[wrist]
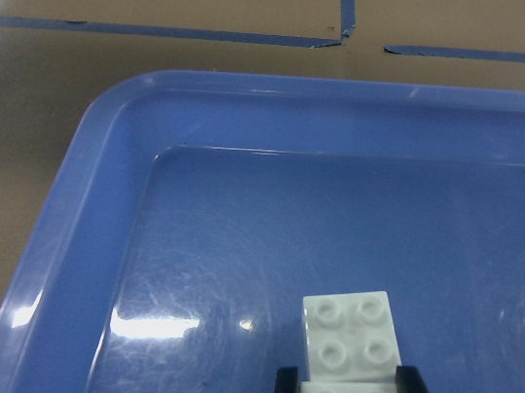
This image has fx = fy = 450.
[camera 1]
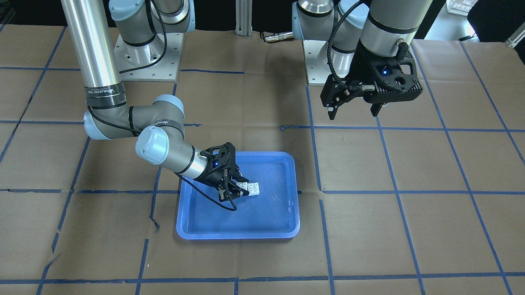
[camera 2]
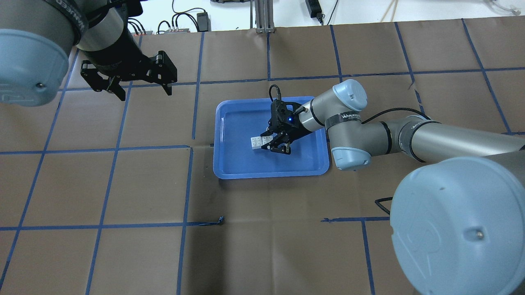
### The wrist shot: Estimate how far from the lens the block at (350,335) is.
around 0.158 m

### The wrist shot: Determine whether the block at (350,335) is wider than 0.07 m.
no

